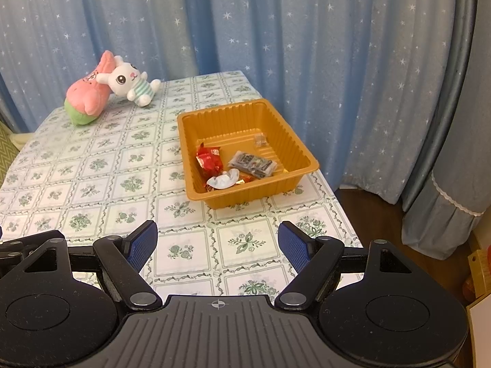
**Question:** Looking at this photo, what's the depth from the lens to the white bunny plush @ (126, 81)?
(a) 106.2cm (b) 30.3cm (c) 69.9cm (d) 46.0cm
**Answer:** c

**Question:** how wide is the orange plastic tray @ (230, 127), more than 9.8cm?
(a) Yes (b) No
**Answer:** a

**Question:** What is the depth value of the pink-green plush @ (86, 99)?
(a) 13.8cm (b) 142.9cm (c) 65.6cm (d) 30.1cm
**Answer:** c

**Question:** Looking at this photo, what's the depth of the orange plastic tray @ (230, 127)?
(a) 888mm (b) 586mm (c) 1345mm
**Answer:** b

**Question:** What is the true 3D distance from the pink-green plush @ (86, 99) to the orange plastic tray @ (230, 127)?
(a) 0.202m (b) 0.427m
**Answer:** b

